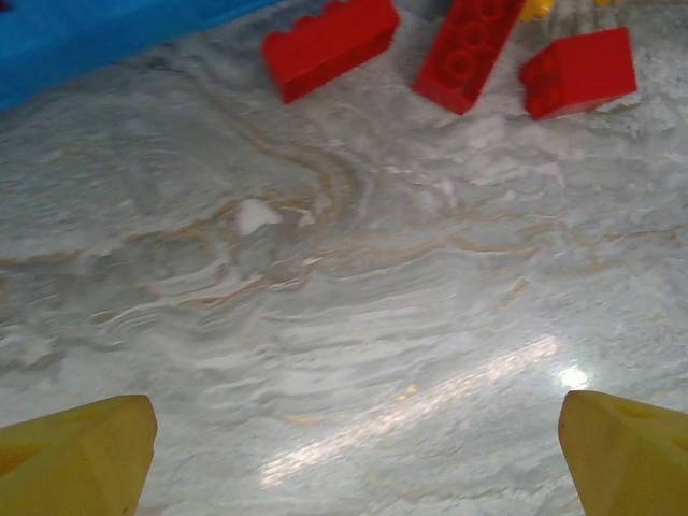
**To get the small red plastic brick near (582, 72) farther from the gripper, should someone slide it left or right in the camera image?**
right

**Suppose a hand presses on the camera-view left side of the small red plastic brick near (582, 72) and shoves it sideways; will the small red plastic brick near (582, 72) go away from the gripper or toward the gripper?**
away from the gripper

